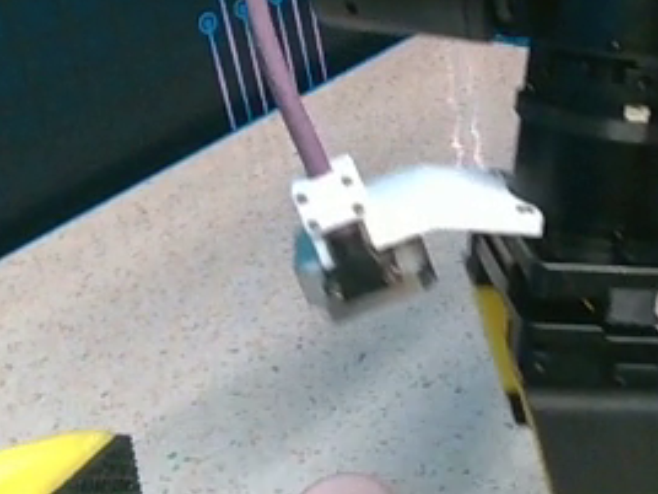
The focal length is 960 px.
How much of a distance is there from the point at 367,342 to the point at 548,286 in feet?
0.92

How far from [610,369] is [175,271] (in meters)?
0.40

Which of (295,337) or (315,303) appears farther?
(295,337)

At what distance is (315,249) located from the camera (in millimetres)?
294

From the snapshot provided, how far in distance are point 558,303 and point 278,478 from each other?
0.751 ft

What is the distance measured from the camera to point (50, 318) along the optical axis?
0.61 meters

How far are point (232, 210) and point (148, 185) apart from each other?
0.279ft

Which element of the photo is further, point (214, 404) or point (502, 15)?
point (214, 404)

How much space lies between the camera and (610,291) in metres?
0.27

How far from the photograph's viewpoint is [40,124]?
70.6 cm

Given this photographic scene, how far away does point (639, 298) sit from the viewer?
26.9 cm

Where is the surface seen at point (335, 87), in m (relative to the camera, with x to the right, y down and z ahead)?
(0.006, -0.141, 0.838)

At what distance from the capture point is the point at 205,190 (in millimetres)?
721

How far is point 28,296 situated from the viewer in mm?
640

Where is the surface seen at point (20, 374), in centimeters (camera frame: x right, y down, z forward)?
(-17.1, 7.0, 57.2)

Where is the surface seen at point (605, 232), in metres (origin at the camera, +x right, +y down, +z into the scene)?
(0.083, -0.004, 0.283)

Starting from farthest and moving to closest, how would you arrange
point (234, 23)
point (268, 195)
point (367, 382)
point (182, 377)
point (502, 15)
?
point (234, 23), point (268, 195), point (182, 377), point (367, 382), point (502, 15)

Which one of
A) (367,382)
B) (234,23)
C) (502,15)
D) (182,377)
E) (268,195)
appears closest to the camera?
(502,15)

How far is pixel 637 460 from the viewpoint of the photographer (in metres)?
0.28

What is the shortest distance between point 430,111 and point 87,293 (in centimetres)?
30.2

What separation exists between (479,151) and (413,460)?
11.81 inches

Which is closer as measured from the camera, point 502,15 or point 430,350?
point 502,15

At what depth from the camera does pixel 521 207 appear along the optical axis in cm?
29.3
